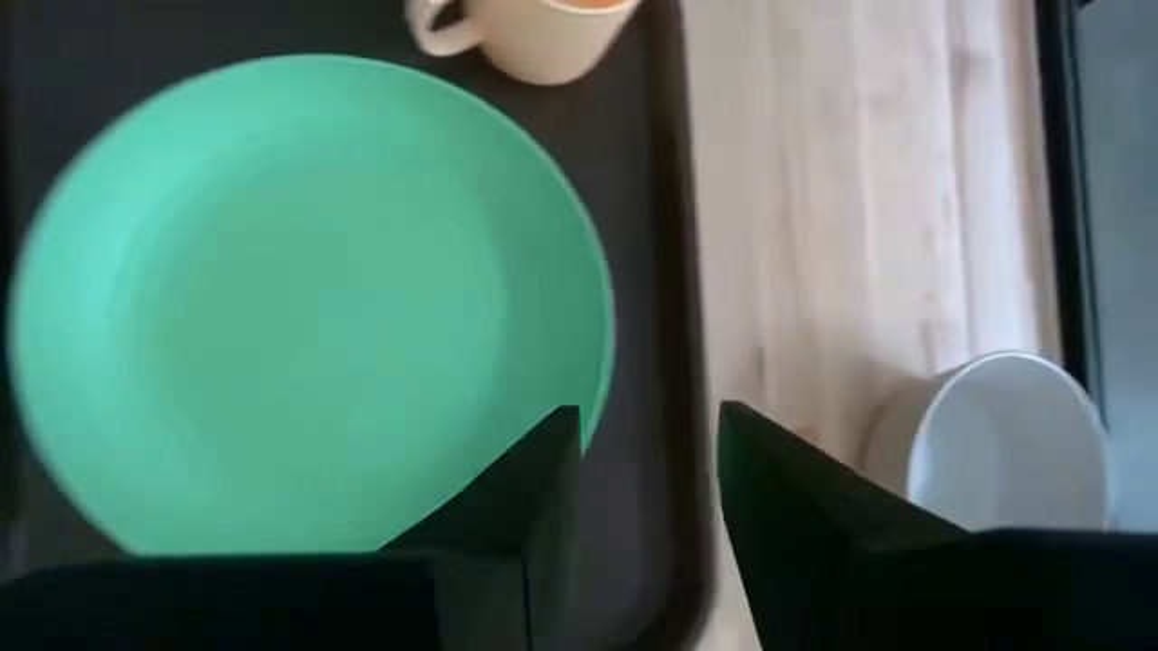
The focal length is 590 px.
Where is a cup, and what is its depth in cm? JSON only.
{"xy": [545, 38], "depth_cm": 27.4}
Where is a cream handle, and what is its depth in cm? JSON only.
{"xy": [447, 42], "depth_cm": 28.4}
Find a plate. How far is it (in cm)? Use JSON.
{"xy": [312, 295], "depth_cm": 28.7}
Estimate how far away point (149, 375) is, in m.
0.258
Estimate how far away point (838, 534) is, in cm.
6.0
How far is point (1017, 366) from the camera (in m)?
0.368
